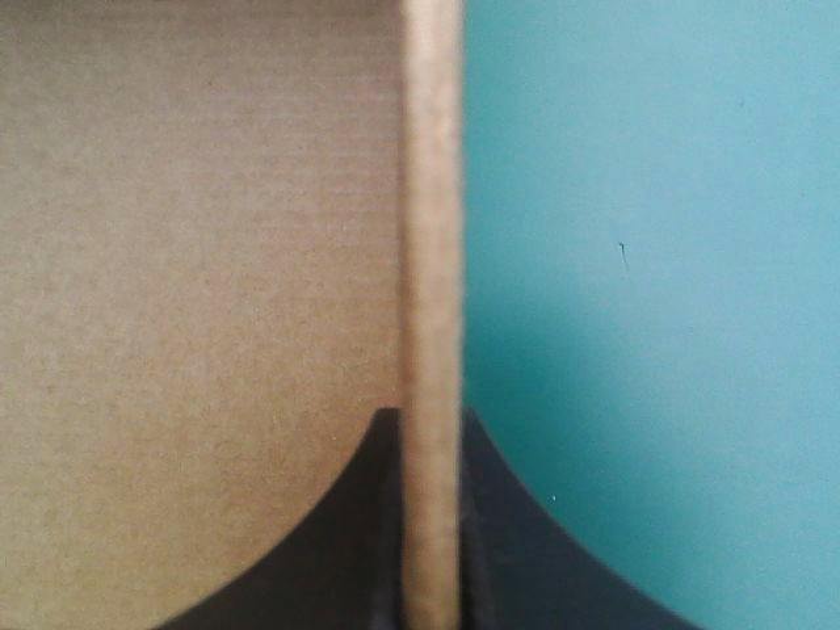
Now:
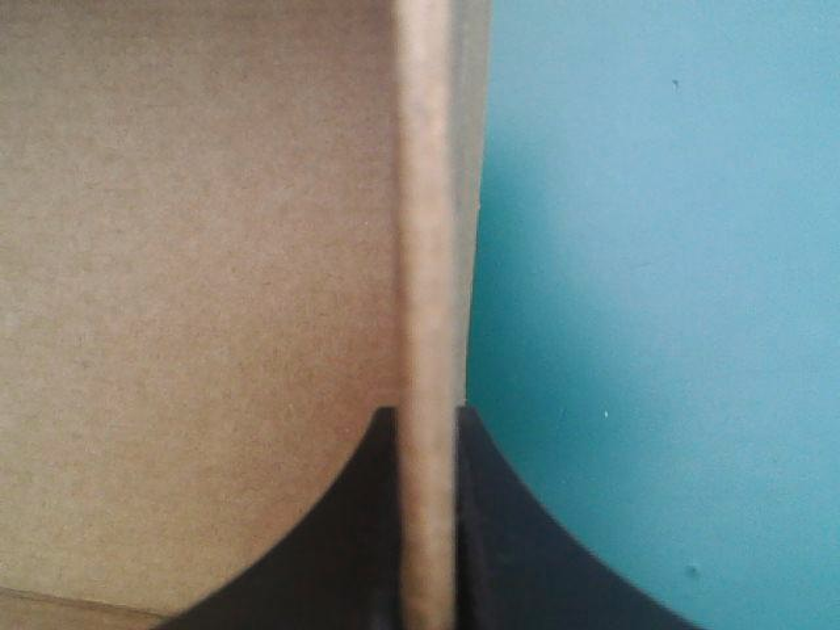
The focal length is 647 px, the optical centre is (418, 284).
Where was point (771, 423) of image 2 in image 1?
[683, 511]
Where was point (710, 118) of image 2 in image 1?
[648, 270]
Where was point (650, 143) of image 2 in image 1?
[602, 284]
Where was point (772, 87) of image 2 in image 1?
[695, 251]
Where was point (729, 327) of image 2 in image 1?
[654, 430]
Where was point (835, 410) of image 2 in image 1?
[735, 506]
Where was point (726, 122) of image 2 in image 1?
[659, 274]
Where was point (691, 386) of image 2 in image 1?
[622, 475]
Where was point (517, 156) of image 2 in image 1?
[504, 286]
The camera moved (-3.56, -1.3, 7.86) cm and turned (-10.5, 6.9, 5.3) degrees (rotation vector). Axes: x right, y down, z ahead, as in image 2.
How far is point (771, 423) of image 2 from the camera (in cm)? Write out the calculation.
Match in image 1: (683, 511)
Lens distortion: small
Without the rotation = (683, 511) rotated by (10.5, -6.9, -5.3) degrees = (600, 359)
Disparity in x = 600 - 771 = -171 px
Pixels from centre = 600 - 418 = 182 px
Depth = (focal length · move right - pixels from centre · move ahead) / disparity = (647 · (-3.56) - 182 · 7.86) / (-171) = (-2303.32 - 1430.52) / (-171) = -3733.84 / (-171) = 21.8 cm
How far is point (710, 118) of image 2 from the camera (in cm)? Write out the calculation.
Match in image 1: (648, 270)
Lens distortion: small
Without the rotation = (648, 270) rotated by (10.5, -6.9, -5.3) degrees = (560, 135)
Disparity in x = 560 - 710 = -150 px
Pixels from centre = 560 - 418 = 142 px
Depth = (focal length · move right - pixels from centre · move ahead) / disparity = (647 · (-3.56) - 142 · 7.86) / (-150) = (-2303.32 - 1116.12) / (-150) = -3419.44 / (-150) = 22.8 cm
